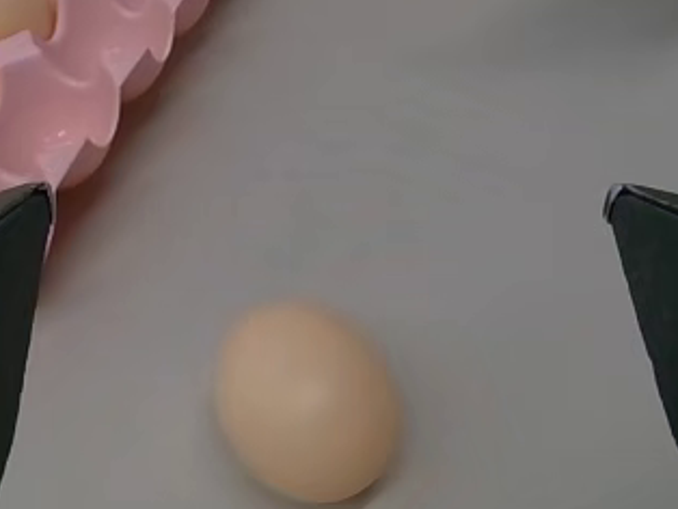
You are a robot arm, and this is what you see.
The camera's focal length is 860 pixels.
In this image, which is closer: point [171, 89] or point [119, 313]?

point [119, 313]

Need depth of point [668, 197] from the camera. (Unit: inches)

3.8

Estimate the distance from the camera to point [262, 492]. (Unit: inches)

7.8

